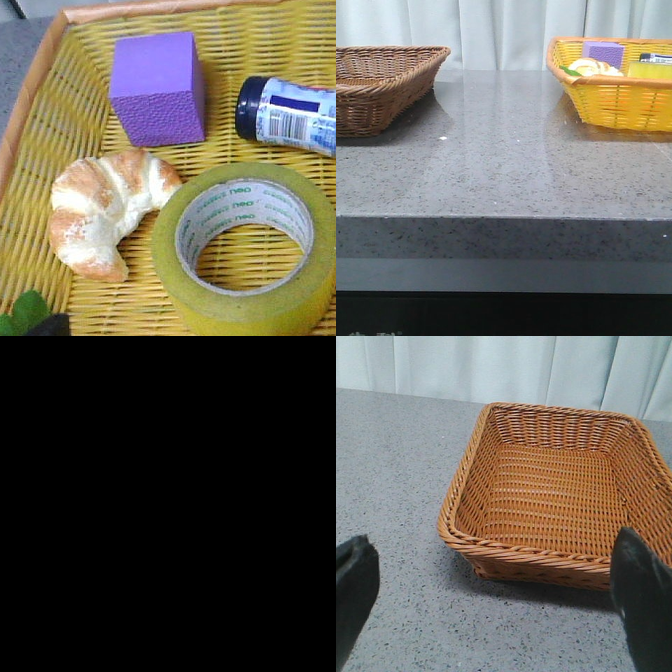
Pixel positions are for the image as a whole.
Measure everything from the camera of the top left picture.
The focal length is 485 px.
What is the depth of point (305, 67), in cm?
40.0
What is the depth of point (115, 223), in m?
0.332
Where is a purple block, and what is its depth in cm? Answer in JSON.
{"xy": [156, 88], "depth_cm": 33.6}
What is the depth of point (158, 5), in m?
0.380
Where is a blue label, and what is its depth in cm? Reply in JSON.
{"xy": [297, 116], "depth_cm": 33.2}
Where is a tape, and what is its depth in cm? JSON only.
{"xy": [247, 251], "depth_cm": 34.0}
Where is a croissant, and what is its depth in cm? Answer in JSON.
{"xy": [104, 224], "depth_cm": 32.4}
